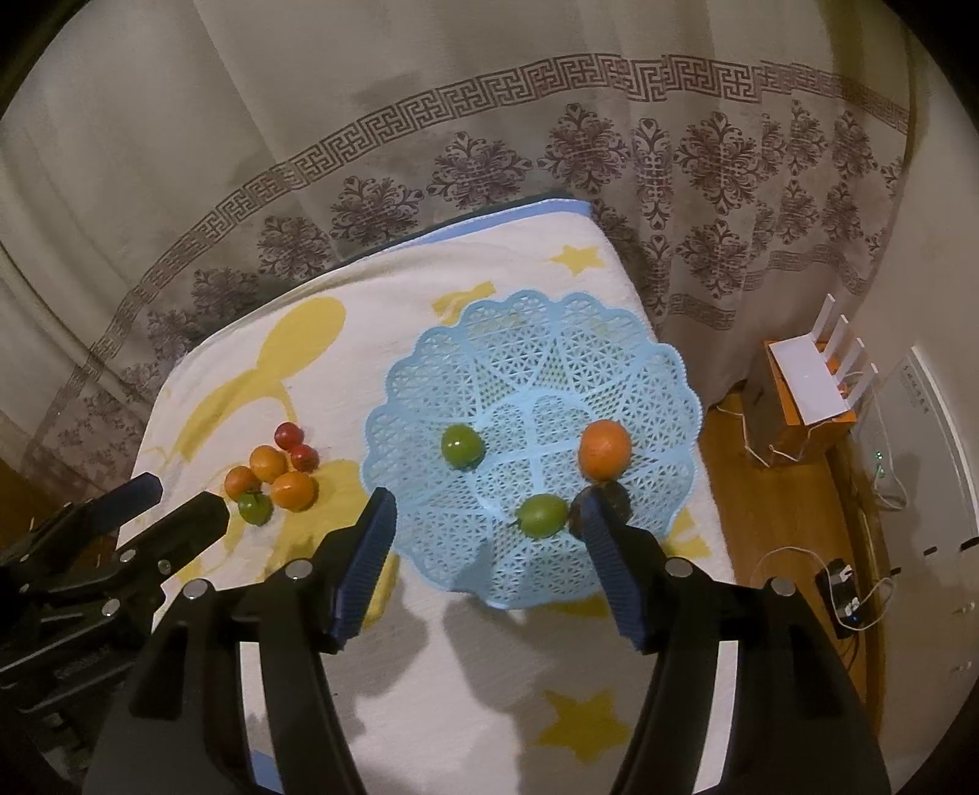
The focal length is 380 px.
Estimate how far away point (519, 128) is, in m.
0.380
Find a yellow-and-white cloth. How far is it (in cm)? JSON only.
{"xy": [457, 696], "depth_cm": 19.2}
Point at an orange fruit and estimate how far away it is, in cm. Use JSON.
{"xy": [603, 451], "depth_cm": 21.8}
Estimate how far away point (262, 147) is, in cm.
34.9
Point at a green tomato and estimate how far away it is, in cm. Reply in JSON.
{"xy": [542, 514], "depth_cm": 21.9}
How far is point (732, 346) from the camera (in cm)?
73.1
